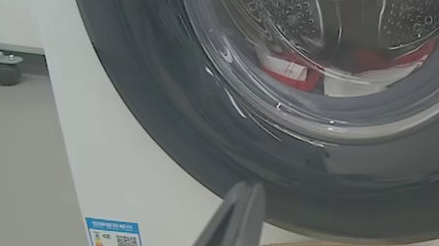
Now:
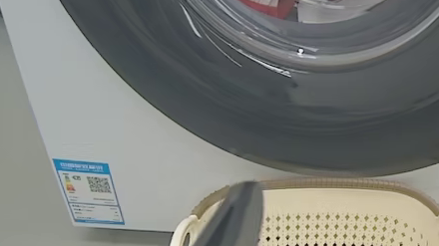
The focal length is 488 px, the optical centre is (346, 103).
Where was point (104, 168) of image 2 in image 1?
[133, 228]
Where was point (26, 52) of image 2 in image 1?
[72, 117]
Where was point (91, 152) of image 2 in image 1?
[122, 212]
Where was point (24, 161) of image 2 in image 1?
[53, 216]
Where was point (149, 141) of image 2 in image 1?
[178, 202]
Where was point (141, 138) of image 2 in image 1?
[170, 199]
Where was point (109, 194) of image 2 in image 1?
out of view
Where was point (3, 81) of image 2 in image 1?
[36, 136]
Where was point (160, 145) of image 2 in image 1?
[188, 206]
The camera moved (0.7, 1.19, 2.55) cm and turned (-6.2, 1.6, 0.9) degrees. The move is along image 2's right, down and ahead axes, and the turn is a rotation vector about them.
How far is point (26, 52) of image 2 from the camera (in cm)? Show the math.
Match in image 1: (72, 117)
Lens distortion: too large to triangulate
Depth: about 37.1 cm
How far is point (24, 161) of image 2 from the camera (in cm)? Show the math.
Match in image 1: (53, 216)
Lens distortion: too large to triangulate
Depth: about 58.9 cm
